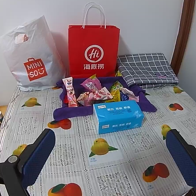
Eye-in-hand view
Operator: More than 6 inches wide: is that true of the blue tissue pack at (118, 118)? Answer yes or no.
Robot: no
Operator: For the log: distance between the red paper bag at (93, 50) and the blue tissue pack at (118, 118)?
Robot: 12.8 inches
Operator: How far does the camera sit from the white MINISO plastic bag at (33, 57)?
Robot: 18.9 inches
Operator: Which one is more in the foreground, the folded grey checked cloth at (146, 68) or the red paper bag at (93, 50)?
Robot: the red paper bag
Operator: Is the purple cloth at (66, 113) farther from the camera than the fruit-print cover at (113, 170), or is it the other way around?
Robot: the purple cloth
